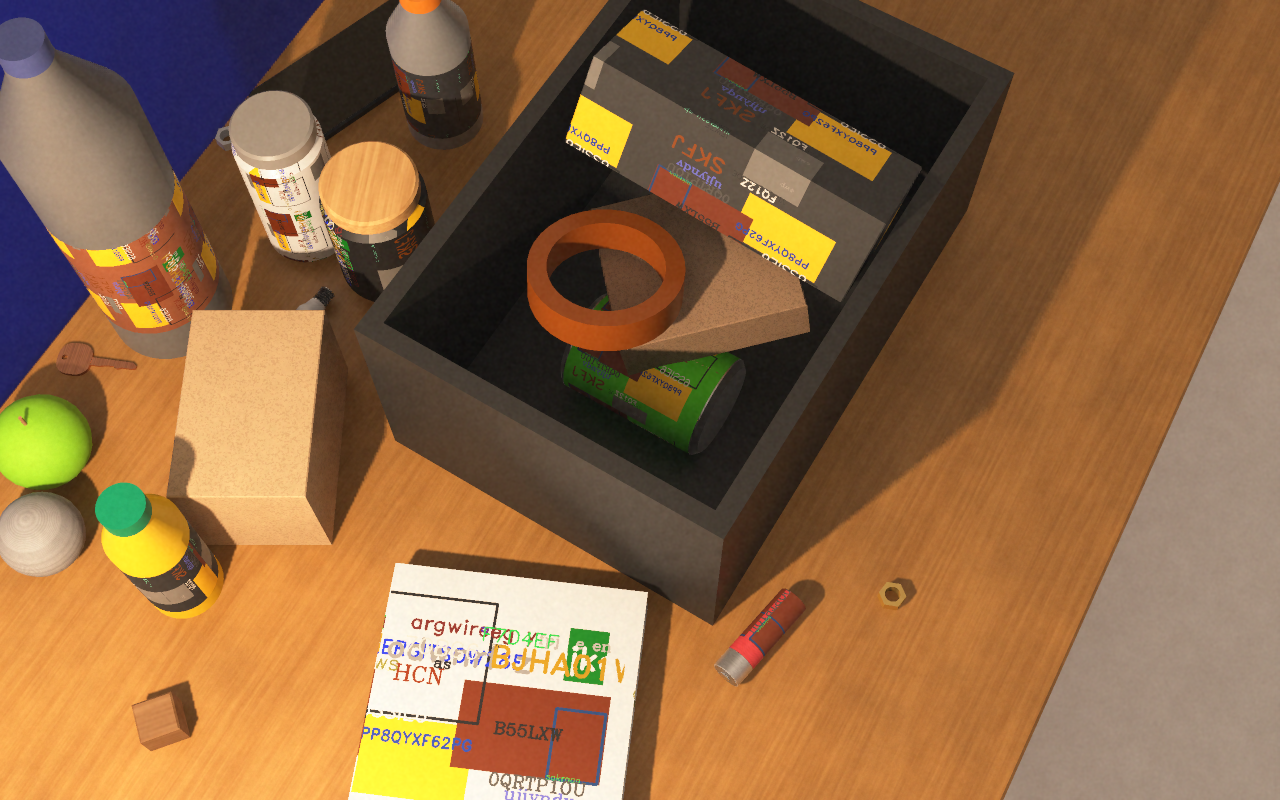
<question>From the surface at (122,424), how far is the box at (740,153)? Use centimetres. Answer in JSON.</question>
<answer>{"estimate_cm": 48.5}</answer>
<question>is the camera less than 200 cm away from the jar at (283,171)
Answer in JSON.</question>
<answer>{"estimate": true}</answer>
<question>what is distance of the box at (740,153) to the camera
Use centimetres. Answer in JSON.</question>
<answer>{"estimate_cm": 96.2}</answer>
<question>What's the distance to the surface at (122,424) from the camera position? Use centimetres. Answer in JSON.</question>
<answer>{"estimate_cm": 110.9}</answer>
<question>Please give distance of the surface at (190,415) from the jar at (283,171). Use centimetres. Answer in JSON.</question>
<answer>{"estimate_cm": 17.7}</answer>
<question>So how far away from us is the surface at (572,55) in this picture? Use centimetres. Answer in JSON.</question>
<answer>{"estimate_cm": 103.4}</answer>
